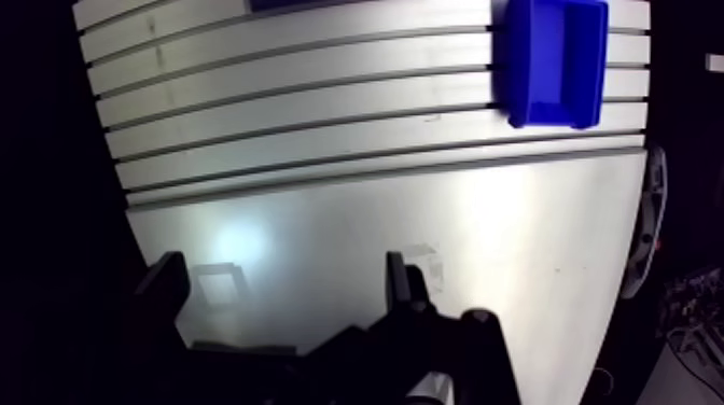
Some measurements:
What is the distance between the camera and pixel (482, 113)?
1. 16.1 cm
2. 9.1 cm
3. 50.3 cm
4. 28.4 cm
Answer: 3. 50.3 cm
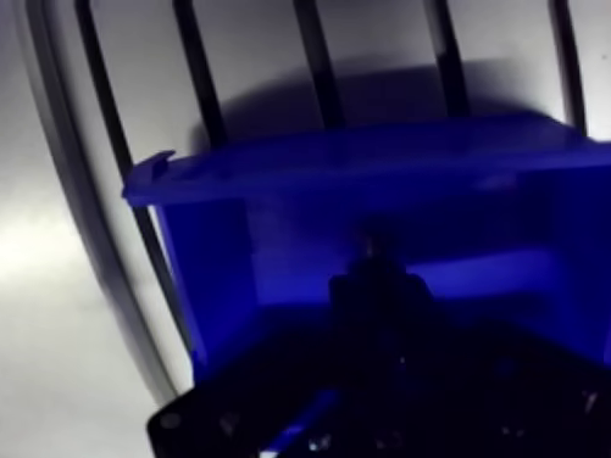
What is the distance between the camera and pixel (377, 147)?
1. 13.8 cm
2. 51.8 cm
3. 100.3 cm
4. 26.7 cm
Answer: 1. 13.8 cm
